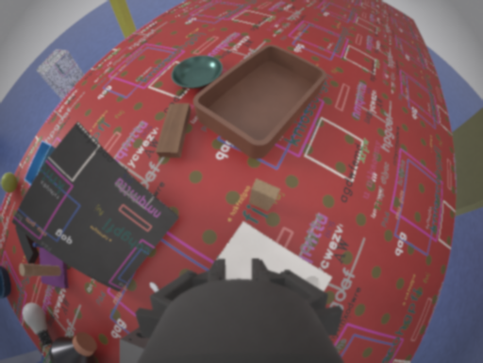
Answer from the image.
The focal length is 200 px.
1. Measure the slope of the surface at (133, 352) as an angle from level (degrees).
0 deg
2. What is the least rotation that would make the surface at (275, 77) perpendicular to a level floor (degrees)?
90 deg
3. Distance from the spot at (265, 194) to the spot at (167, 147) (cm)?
14.2 cm
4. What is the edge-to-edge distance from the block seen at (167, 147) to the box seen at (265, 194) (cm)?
10.5 cm
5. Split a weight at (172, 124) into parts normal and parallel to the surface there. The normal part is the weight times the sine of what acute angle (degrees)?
90 deg
